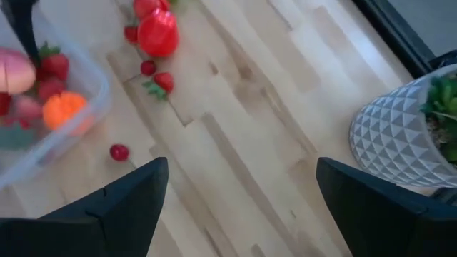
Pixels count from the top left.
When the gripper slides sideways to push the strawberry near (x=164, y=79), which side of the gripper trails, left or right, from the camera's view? right
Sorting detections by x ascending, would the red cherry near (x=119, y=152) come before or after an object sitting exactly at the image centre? before
